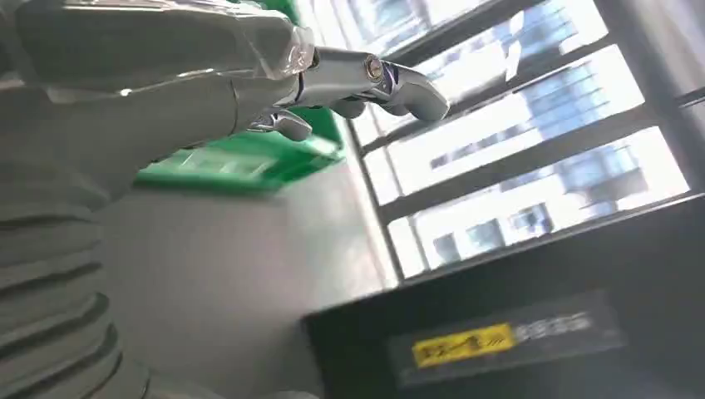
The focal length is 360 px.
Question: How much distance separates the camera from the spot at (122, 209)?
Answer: Approximately 26.0 centimeters

